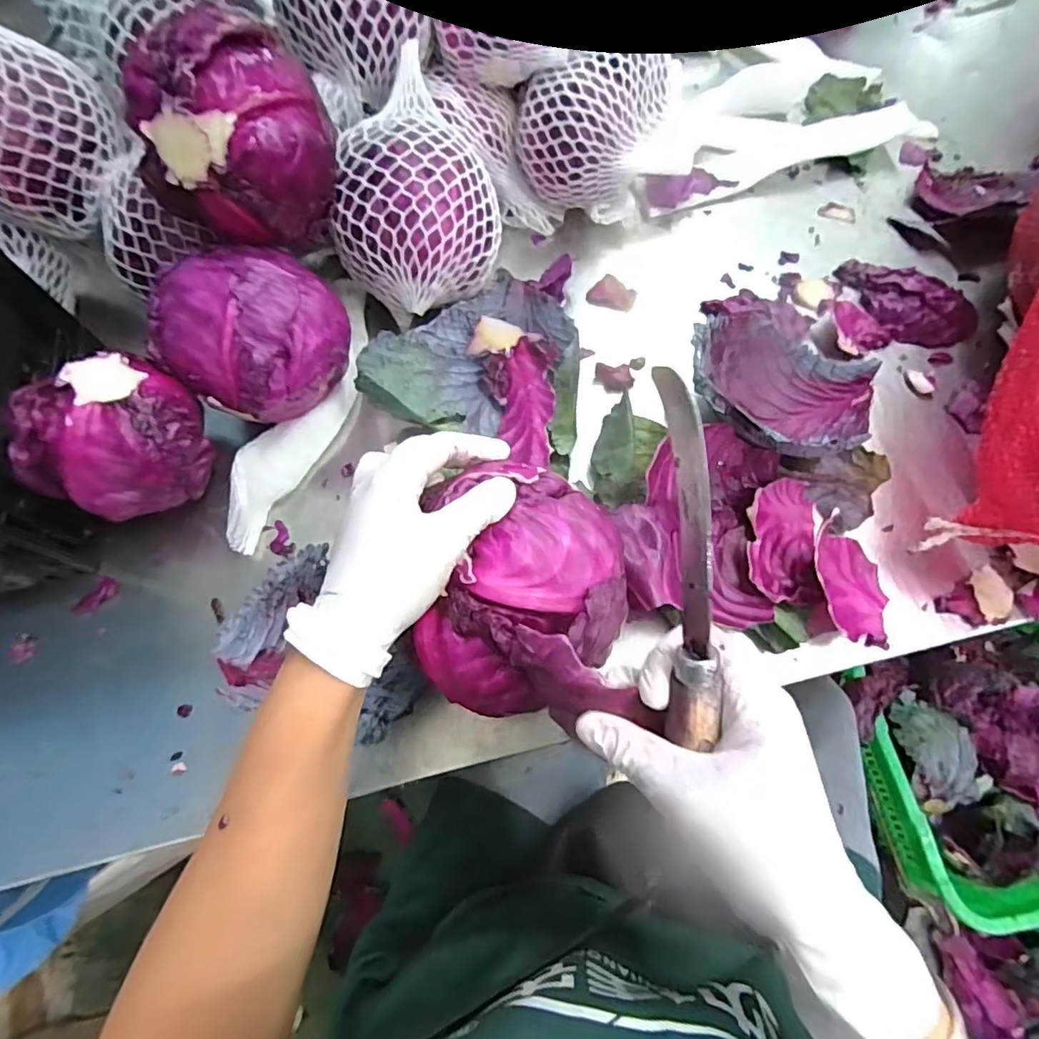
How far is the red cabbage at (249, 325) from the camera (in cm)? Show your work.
Opposite edges: (148, 335), (351, 335)
Actual size ≈ 14.7 cm
Apparent size = 351 - 148 = 203 px
Focal length ≈ 550 px
Depth = focal length * actual size / apparent size = 550 * 14.7 / 203 = 39.8 cm
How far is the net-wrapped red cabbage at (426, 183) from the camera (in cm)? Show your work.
Opposite edges: (416, 41), (401, 328)
Actual size ≈ 23.4 cm
Apparent size = sqrt((416 - 401)^2 + (328 - 41)^2) = 287 px
Depth = focal length * actual size / apparent size = 550 * 23.4 / 287 = 44.8 cm
